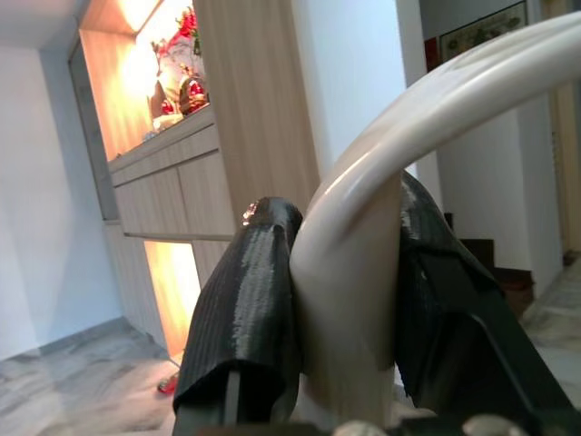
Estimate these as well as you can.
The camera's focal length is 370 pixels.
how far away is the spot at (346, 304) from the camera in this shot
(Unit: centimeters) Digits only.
6.4

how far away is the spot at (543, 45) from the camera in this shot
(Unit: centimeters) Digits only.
6.5

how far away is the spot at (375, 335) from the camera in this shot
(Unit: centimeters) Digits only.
6.8

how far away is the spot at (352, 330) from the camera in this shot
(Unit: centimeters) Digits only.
6.7

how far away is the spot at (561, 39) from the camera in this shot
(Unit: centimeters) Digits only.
6.4

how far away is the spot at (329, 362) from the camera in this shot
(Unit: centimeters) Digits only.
7.0

